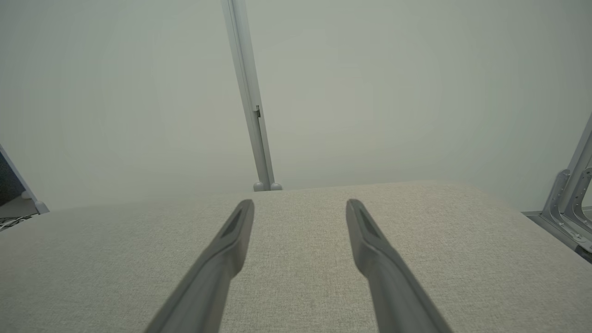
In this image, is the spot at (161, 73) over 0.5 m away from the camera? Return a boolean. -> True
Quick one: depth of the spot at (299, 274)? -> It's about 0.266 m away.
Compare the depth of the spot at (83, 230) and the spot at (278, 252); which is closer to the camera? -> The spot at (278, 252) is nearer.
